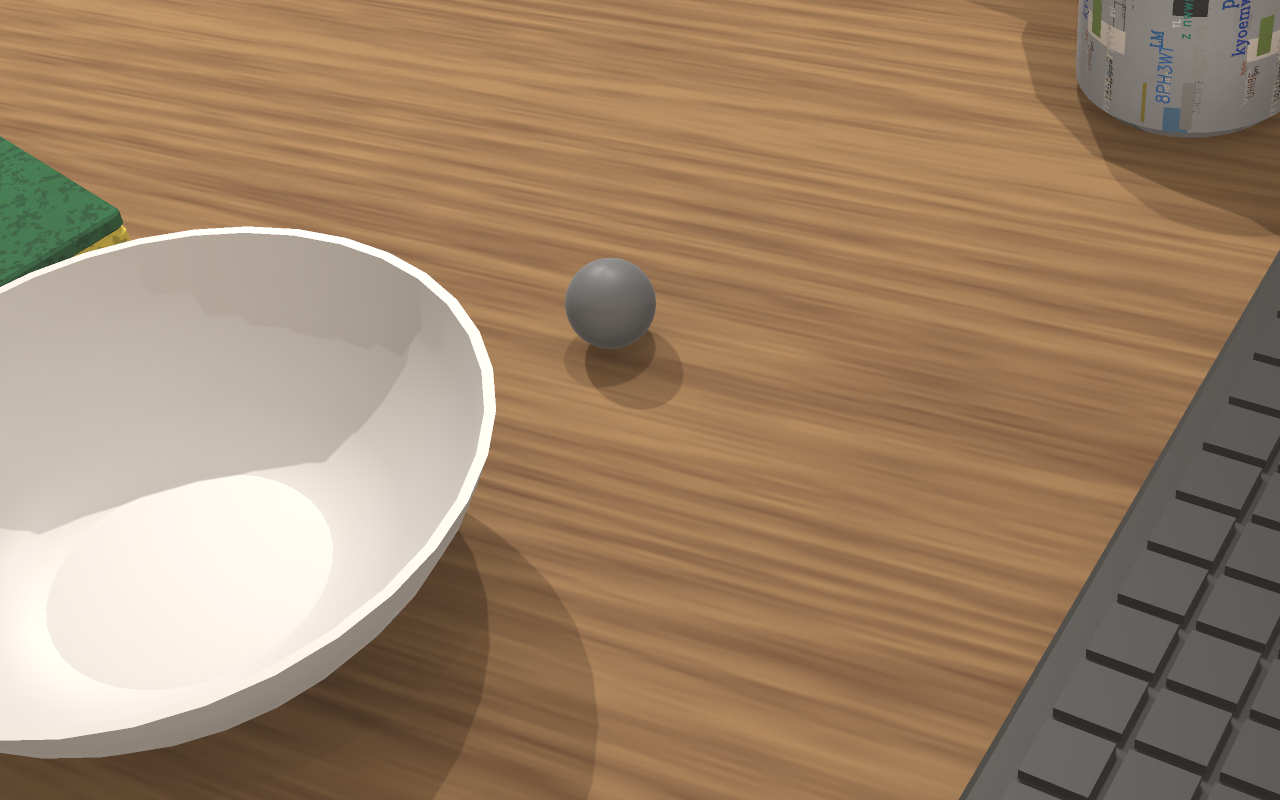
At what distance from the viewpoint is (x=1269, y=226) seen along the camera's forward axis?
0.556 meters

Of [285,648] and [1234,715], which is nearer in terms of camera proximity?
[1234,715]

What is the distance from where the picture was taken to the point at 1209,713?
407mm

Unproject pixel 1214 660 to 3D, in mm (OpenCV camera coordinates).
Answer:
(130, 59, 418)

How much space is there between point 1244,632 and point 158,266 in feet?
1.018

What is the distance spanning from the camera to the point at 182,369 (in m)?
0.535

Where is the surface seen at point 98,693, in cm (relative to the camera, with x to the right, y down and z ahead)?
(-13.7, 7.4, 46.7)

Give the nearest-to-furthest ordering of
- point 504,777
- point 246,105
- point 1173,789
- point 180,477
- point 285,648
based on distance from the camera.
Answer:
point 1173,789 < point 504,777 < point 285,648 < point 180,477 < point 246,105

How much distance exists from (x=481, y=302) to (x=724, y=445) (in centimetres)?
10.4

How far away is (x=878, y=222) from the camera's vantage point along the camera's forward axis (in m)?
0.581

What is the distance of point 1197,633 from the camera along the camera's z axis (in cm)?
42.4

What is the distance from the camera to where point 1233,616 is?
1.400ft

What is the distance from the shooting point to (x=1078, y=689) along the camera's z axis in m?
0.416

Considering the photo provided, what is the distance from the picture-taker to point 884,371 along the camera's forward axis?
0.529 meters

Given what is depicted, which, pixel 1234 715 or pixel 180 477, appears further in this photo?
pixel 180 477

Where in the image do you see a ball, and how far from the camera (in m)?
[610,303], 0.532 m

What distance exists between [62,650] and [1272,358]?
1.070 feet

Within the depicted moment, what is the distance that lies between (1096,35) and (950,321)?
117 mm
